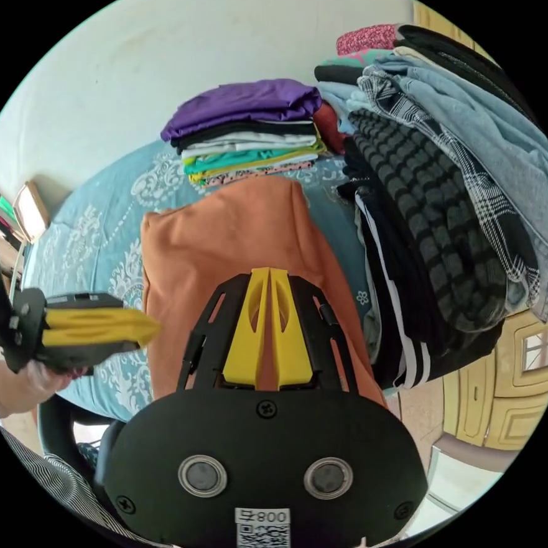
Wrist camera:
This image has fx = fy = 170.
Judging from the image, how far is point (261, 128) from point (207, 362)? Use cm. 38.9 cm
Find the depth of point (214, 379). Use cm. 5.6 cm
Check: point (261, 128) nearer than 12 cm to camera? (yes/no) No
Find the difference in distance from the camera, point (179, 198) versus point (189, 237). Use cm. 12.8 cm
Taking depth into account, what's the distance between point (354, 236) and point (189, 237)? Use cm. 30.1 cm
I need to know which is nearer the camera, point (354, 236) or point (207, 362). Point (207, 362)
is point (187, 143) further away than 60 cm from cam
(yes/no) No
